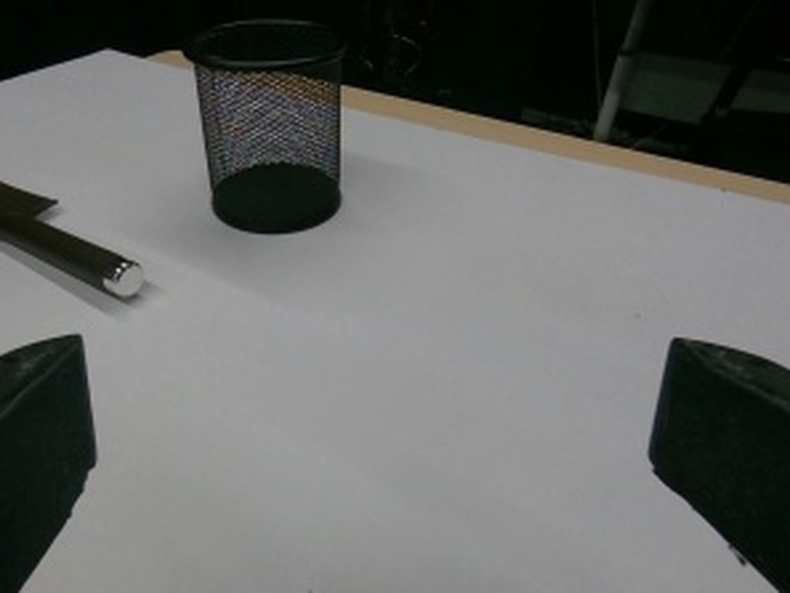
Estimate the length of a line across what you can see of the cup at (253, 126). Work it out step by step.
Real size ≈ 7.5 cm
Opposite edges: (203, 126), (339, 126)
Size in pixels = 339 − 203 = 136 px
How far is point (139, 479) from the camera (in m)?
0.215
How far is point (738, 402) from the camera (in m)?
0.073
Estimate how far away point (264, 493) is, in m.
0.211
